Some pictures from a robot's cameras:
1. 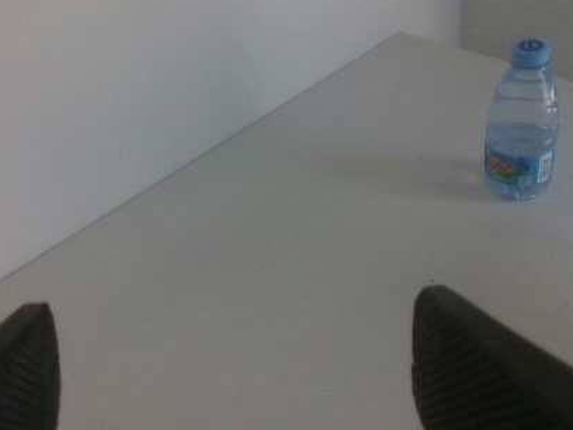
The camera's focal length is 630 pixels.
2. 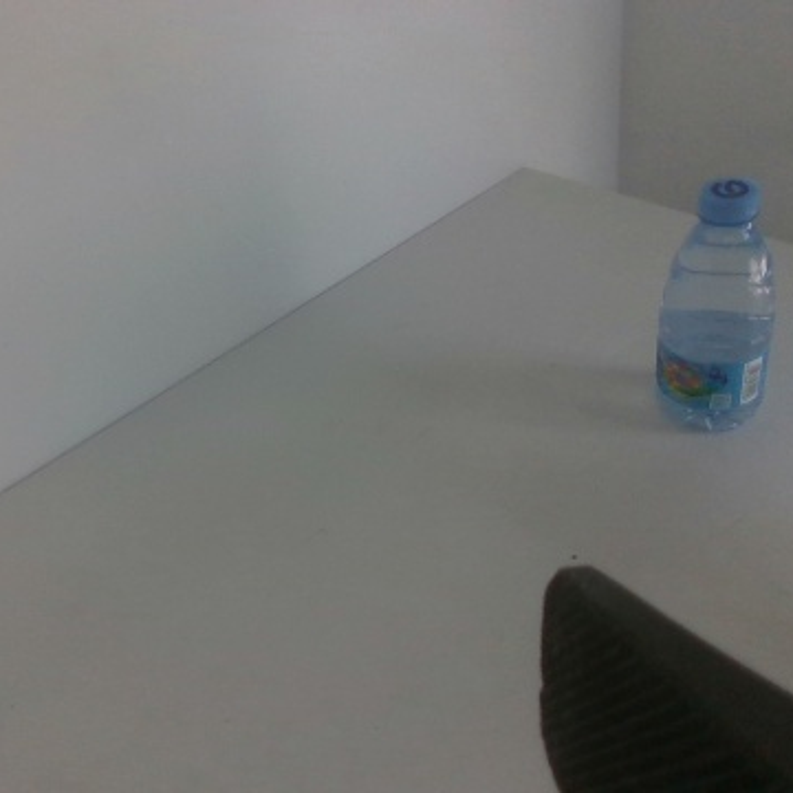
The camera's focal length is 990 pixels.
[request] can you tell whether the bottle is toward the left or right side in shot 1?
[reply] right
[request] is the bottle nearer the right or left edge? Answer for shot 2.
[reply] right
